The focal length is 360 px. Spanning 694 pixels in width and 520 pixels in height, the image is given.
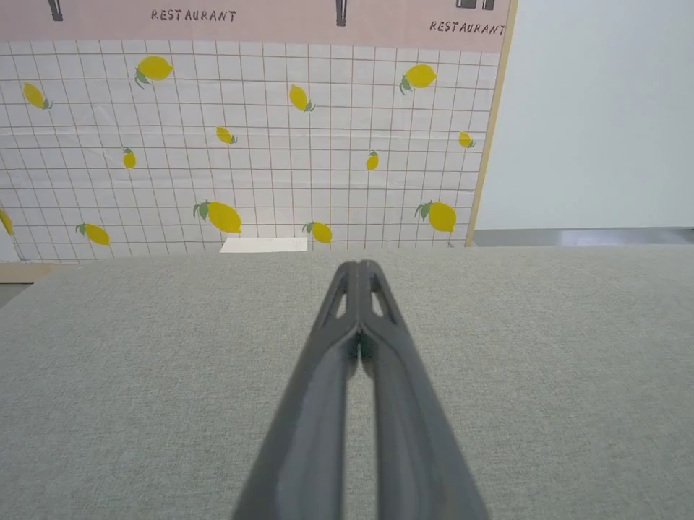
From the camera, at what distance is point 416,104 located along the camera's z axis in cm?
82.4

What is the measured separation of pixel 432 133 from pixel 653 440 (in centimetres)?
77.4

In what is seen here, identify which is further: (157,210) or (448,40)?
(157,210)

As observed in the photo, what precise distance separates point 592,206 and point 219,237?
122.7cm

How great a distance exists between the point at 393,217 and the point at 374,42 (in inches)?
16.74

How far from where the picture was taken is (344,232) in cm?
98.0

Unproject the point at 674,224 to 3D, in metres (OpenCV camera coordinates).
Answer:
(1.212, -0.132, 1.266)

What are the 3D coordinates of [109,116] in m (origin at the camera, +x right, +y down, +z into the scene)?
(-0.547, -0.331, 0.783)

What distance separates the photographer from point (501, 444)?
216mm

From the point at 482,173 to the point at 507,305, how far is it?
26.65 inches

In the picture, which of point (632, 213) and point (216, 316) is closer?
point (216, 316)

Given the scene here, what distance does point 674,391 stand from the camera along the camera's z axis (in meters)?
0.251

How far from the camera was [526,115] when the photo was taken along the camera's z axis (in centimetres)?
102.3

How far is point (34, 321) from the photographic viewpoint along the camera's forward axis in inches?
12.89

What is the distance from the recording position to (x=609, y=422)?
9.04 inches

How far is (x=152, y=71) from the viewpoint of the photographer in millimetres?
743

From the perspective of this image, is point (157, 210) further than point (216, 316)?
Yes
